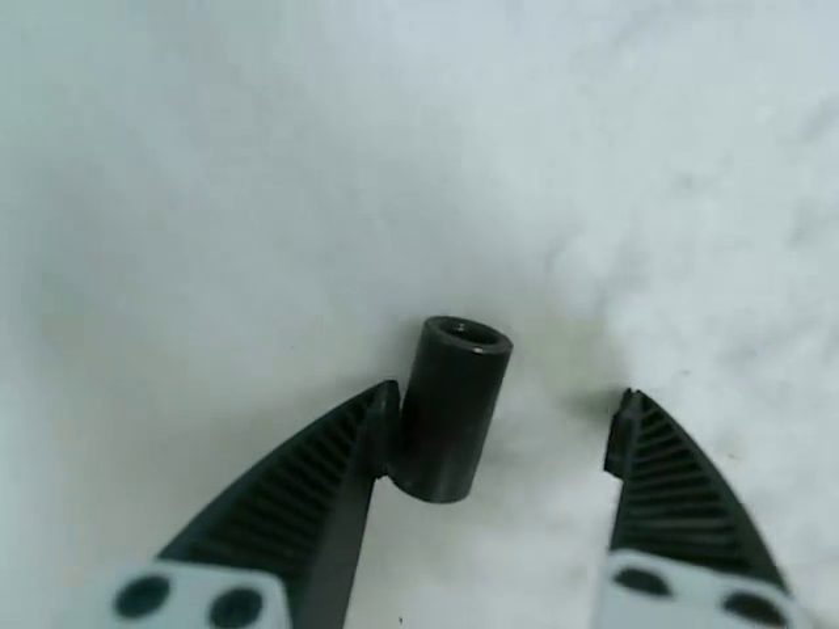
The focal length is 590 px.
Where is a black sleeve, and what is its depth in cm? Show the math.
Pixel: (452, 410)
Endpoints: (419, 498), (472, 321)
Size in pixels = √((472 - 419)² + (498 - 321)²) = 185 px
True size ≈ 4.2 cm
Distance from the camera = focal length × true size / size in pixels = 590 × 4.2 / 185 = 13.4 cm
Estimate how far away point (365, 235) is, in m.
0.141
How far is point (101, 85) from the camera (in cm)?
13.7
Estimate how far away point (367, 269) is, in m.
0.143
